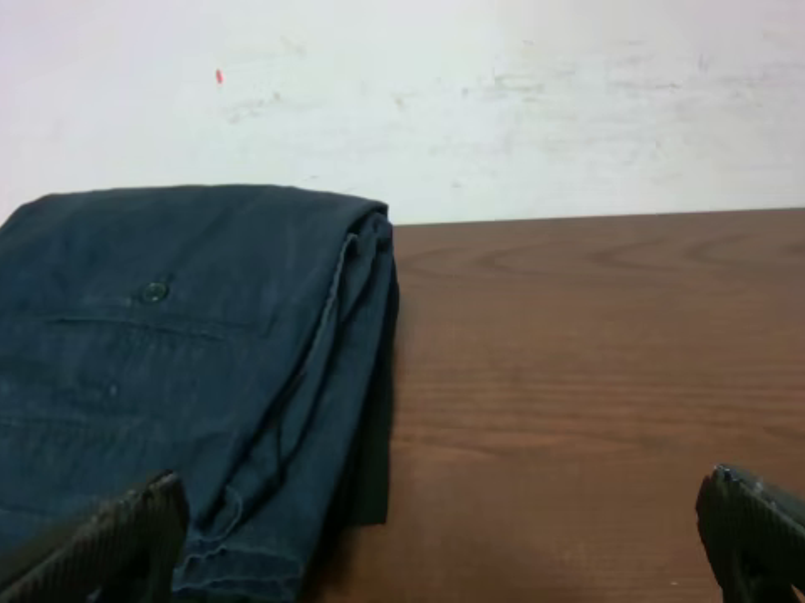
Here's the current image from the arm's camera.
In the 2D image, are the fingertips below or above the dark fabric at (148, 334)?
In the 2D image, the fingertips are below the dark fabric at (148, 334).

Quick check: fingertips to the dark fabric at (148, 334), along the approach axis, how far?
That'd be 16.2 centimetres.

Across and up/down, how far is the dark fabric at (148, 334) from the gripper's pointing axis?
It's 14.7 centimetres left and 6.0 centimetres down.

